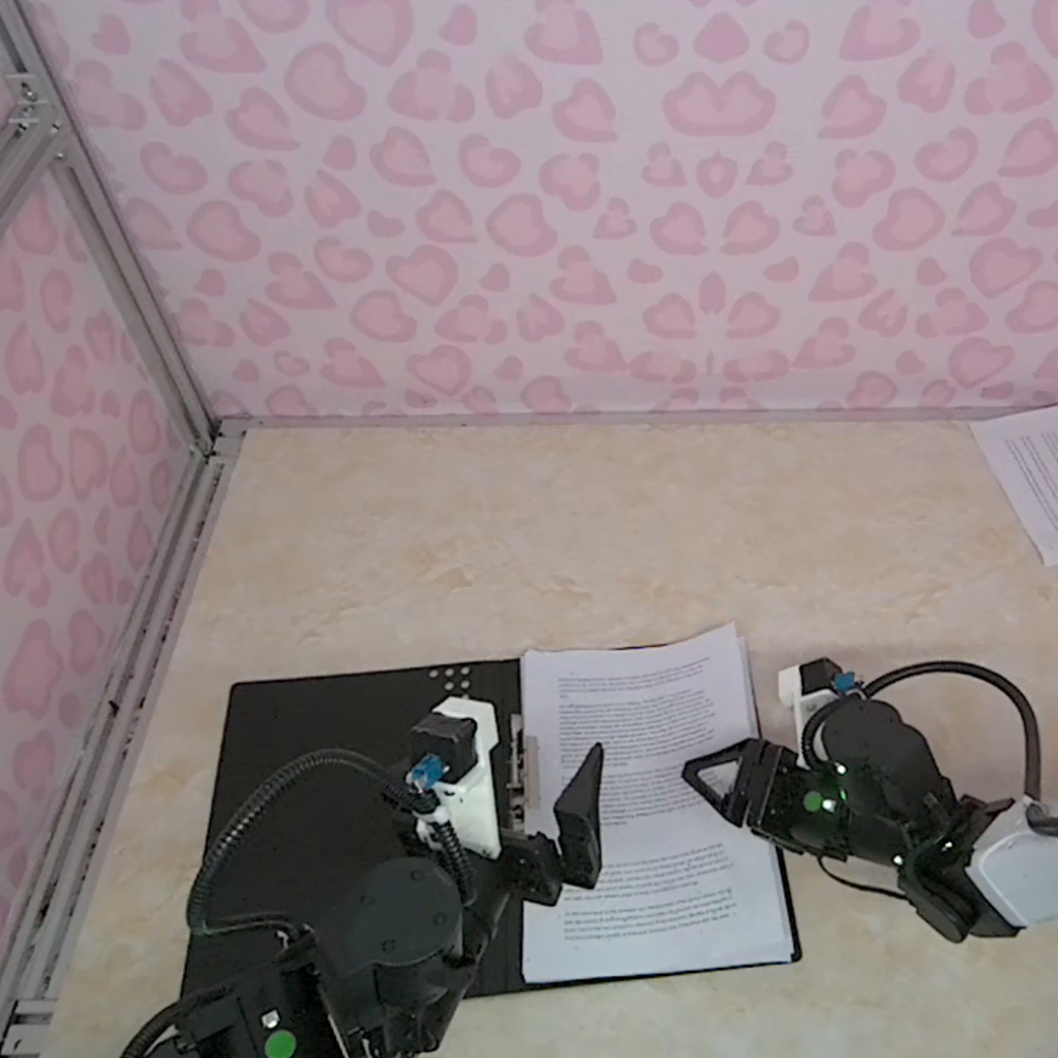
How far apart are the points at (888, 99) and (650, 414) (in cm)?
44.2
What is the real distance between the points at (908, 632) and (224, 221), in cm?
79.2
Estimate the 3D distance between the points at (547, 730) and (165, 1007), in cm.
43.7
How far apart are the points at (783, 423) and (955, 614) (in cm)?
30.3
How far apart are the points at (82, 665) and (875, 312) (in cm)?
88.8
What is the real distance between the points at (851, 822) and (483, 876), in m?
0.28
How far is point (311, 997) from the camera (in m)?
0.58
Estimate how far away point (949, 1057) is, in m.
0.81
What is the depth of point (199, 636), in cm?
106.0
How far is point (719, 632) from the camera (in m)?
1.02
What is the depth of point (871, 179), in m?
1.04
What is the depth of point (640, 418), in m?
1.25
